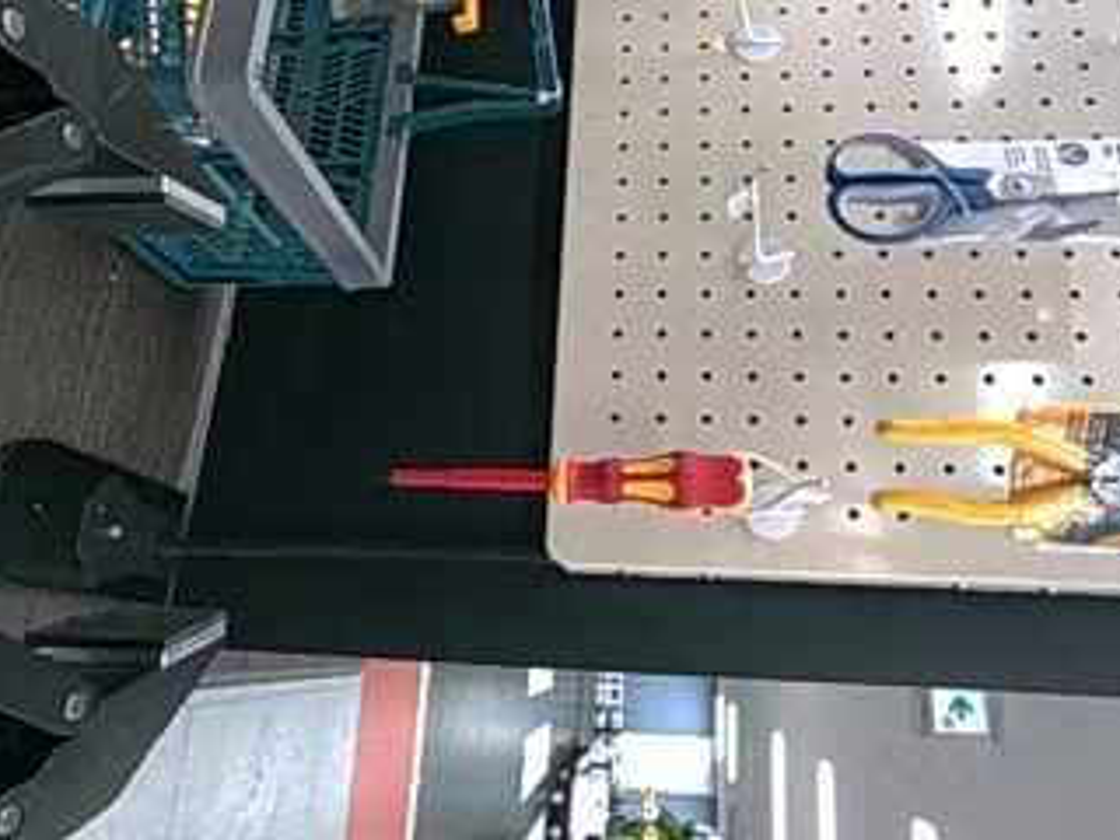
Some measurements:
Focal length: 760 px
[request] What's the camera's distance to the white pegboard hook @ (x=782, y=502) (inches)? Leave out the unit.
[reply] 17.5
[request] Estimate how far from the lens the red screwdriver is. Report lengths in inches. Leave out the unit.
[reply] 14.9
